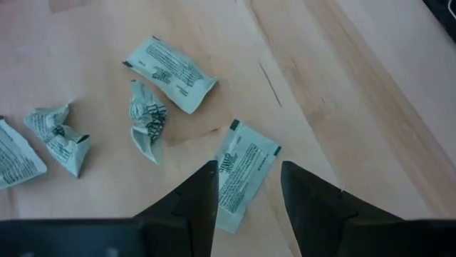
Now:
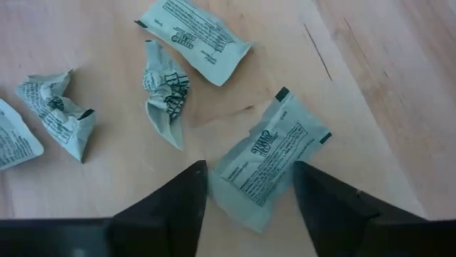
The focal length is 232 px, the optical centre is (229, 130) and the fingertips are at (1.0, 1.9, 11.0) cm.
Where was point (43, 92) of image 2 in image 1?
[47, 121]
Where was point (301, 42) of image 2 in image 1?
[257, 77]
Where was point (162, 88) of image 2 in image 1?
[145, 116]
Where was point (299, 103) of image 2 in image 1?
[250, 129]
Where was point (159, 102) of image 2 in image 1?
[142, 128]
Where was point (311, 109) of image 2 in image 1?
[263, 132]
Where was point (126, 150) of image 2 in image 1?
[115, 167]
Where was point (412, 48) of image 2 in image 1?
[344, 81]
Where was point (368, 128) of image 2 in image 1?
[310, 143]
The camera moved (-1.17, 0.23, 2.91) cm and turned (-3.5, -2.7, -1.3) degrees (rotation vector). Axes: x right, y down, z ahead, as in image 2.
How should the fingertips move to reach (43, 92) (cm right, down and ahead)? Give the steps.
Same point in image 1: (47, 121)
Lens distortion: small
With the camera's turn undone = (47, 121) rotated by (3.5, 2.7, 1.3) degrees = (64, 103)
Parallax in x = 64 - 43 = 21 px
Pixels from centre = 64 - 229 = -165 px
Depth = (focal length × move right - pixels from centre × move ahead) / parallax = (232 × (-1.17) - (-165) × 2.91) / 21 = (-271.44 - (-480.15)) / 21 = 208.71 / 21 = 9.9 cm
Right of the camera = (x - centre x) × depth / focal length = (43 - 229) × 9.9 / 232 = -7.9 cm
Down from the camera = (y - centre y) × depth / focal length = (92 - 130) × 9.9 / 232 = -1.6 cm
From the fingertips = (right, down, depth) - fingertips = (-7.9, -1.6, 9.9) - (1.0, 1.9, 11.0) = (-8.9, -3.5, -1.1) cm
Would closing now pinch that exact spot? no
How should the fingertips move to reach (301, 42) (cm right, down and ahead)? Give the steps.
Same point in image 1: (257, 77)
Lens distortion: small
With the camera's turn undone = (257, 77) rotated by (3.5, 2.7, 1.3) degrees = (270, 62)
Parallax in x = 270 - 301 = -31 px
Pixels from centre = 270 - 229 = 41 px
Depth = (focal length × move right - pixels from centre × move ahead) / parallax = (232 × (-1.17) - 41 × 2.91) / (-31) = (-271.44 - 119.31) / (-31) = -390.75 / (-31) = 12.6 cm
Right of the camera = (x - centre x) × depth / focal length = (301 - 229) × 12.6 / 232 = 3.9 cm
Down from the camera = (y - centre y) × depth / focal length = (42 - 130) × 12.6 / 232 = -4.8 cm
From the fingertips = (right, down, depth) - fingertips = (3.9, -4.8, 12.6) - (1.0, 1.9, 11.0) = (2.9, -6.7, 1.6) cm
Would closing now pinch that exact spot? no
